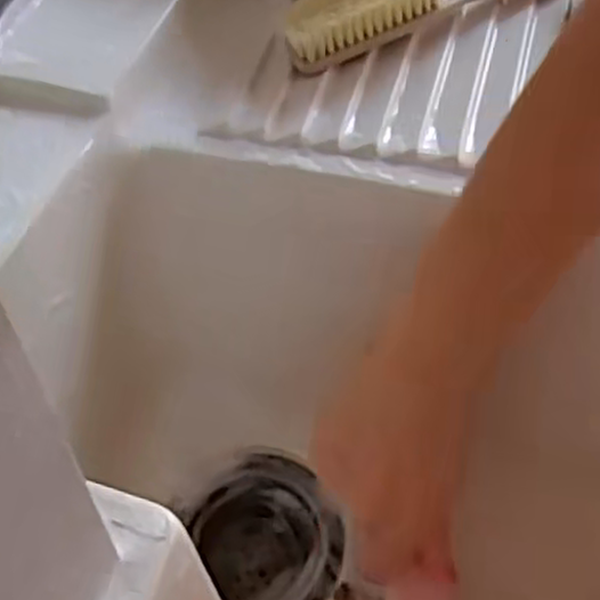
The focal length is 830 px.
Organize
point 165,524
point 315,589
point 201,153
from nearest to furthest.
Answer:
point 165,524 < point 201,153 < point 315,589

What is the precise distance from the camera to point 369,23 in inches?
17.58

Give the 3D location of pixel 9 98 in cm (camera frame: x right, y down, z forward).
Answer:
(-15.8, -11.0, 44.3)

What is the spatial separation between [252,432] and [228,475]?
0.098 ft

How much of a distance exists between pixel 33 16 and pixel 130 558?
13.76 inches

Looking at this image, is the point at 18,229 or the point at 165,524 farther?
the point at 18,229

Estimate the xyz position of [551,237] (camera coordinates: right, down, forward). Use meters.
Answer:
(0.103, -0.026, 0.343)

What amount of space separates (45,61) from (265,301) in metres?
0.184

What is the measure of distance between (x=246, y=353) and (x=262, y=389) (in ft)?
0.091

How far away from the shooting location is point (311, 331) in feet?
1.631

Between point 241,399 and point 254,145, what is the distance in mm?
169

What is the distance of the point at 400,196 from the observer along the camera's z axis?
0.421 metres

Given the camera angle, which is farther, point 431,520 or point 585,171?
point 431,520

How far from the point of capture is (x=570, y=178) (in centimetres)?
32.6

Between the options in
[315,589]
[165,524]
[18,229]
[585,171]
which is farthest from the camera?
[315,589]

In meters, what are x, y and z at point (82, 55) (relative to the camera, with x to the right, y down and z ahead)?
(-0.122, -0.137, 0.455)

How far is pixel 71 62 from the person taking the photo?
45.2 centimetres

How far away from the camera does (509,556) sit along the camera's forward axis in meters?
0.529

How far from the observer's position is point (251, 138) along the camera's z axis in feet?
1.437

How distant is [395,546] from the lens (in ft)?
1.447

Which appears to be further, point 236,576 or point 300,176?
point 236,576

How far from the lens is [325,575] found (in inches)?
19.78

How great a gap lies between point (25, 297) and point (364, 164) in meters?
0.181
